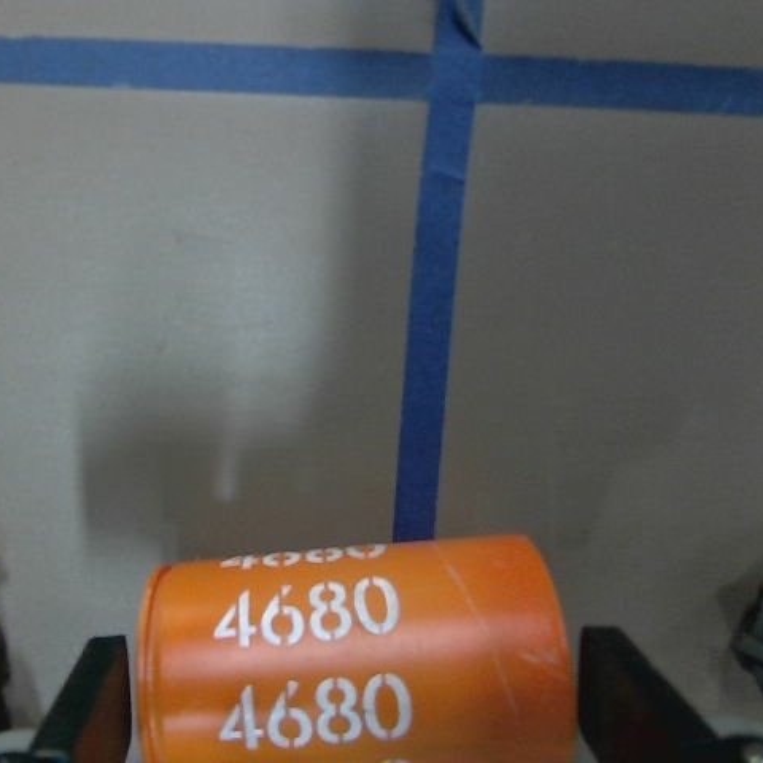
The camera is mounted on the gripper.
How distant is the plain orange cylinder from the gripper fingertips?
=> 3.3 centimeters.
